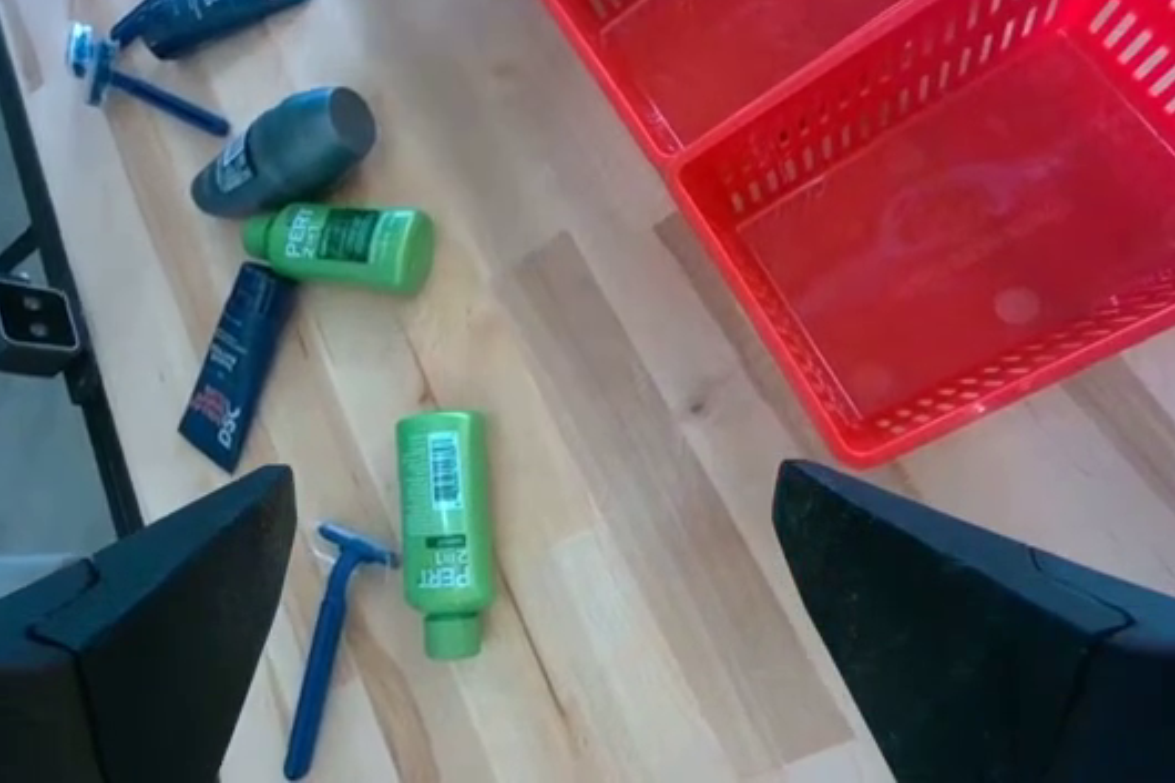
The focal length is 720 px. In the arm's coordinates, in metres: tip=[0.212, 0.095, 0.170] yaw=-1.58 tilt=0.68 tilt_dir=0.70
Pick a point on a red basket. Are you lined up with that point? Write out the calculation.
Red basket: pixel (938, 202)
Spot straight below the gripper: (738, 491)
Error right in the picture ≈ 0.071 m
Error up in the picture ≈ 0.101 m
Picture right, in the arm's axes = (cos(yaw), sin(yaw)) = (cos(-1.58), sin(-1.58)) = (-0.009, -1.000)
Picture up, in the arm's axes = (-sin(yaw), cos(yaw)) = (1.000, -0.009)
Move = error right × picture right + error up × picture up = 0.071 × (-0.009, -1.000) + 0.101 × (1.000, -0.009) = (0.100, -0.072) m
Target = tip + move = (0.212, 0.095) + (0.100, -0.072) = (0.312, 0.023) m
Length of the move = √(0.100² + (-0.072)²) = 0.123 m
Lined up (within 0.02 m)? 0.123 ≥ 0.02, so no
